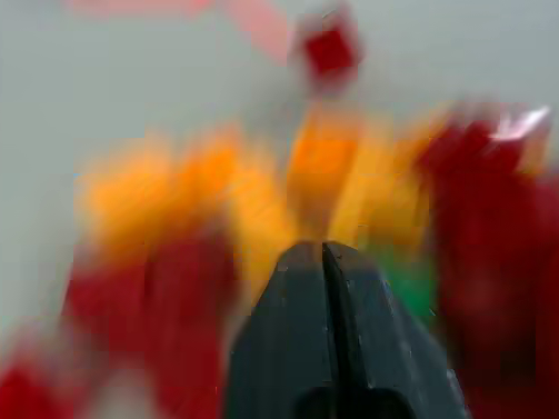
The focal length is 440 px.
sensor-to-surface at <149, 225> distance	18.0 cm.
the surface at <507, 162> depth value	15.7 cm.
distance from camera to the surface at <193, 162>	18.3 cm.
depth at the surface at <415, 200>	16.6 cm.
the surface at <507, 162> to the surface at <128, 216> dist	14.8 cm.
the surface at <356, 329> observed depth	6.4 cm.
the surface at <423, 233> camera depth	16.1 cm.
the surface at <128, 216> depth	18.2 cm.
